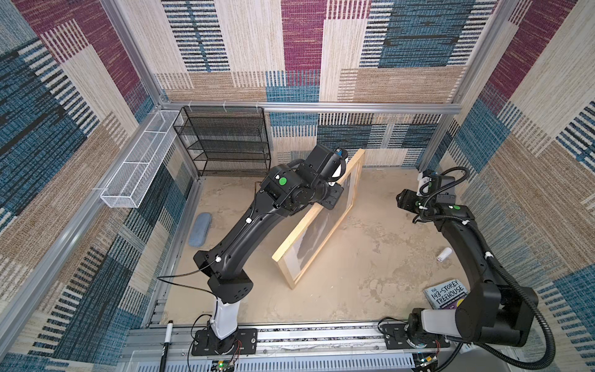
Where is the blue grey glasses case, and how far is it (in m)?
(200, 228), 0.983 m
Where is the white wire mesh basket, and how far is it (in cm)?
(128, 185), 72.0 cm
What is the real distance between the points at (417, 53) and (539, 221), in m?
0.654
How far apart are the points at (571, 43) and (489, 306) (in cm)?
66.3
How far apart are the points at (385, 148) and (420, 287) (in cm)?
66.0
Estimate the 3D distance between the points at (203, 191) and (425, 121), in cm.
109.9
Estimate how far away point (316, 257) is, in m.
0.907
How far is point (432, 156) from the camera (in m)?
1.179
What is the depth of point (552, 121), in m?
0.614
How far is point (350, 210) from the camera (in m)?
0.998
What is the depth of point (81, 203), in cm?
60.8
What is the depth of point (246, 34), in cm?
77.5
